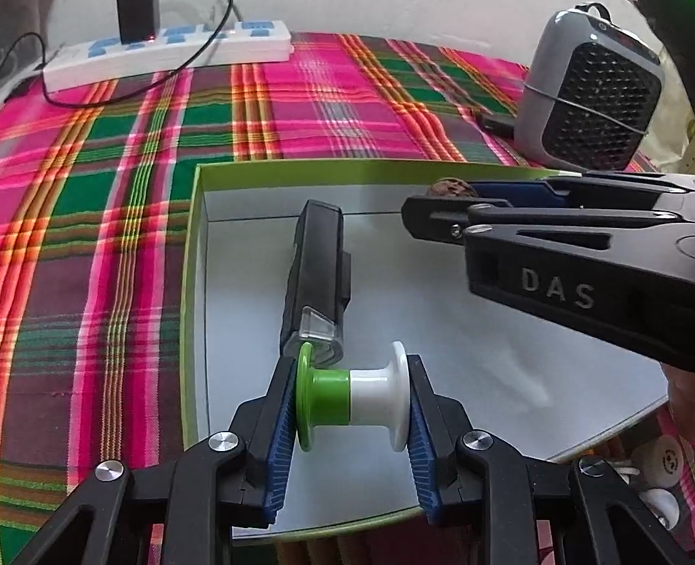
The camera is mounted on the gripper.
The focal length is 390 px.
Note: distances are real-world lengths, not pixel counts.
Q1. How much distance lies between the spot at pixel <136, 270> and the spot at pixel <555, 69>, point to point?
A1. 0.285 metres

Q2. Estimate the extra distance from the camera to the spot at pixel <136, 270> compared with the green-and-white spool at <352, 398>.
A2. 0.051 metres

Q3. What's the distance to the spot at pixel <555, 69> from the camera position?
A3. 0.210 metres

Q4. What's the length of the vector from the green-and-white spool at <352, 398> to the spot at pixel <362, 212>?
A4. 0.114 metres

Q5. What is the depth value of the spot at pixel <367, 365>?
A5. 0.147 metres

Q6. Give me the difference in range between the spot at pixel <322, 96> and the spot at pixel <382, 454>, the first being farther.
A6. 0.158 metres

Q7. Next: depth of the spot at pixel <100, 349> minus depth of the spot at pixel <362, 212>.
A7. -0.065 metres

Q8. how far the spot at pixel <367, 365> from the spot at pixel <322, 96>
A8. 0.229 metres

